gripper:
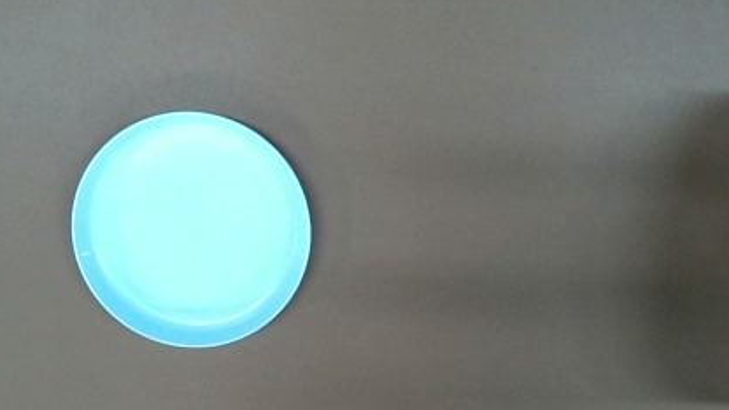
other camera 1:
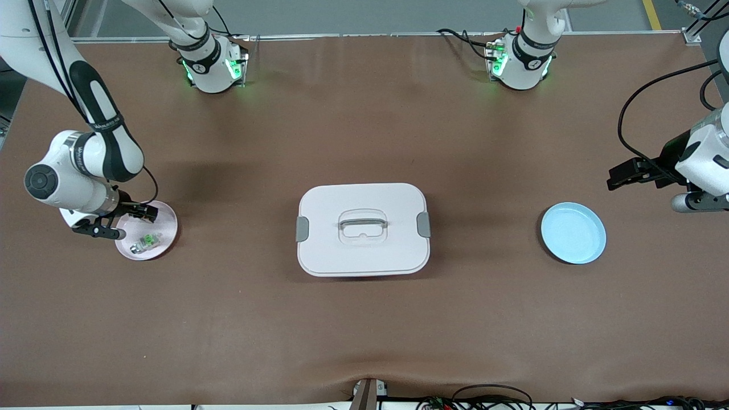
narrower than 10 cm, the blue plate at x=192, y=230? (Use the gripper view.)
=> Nope
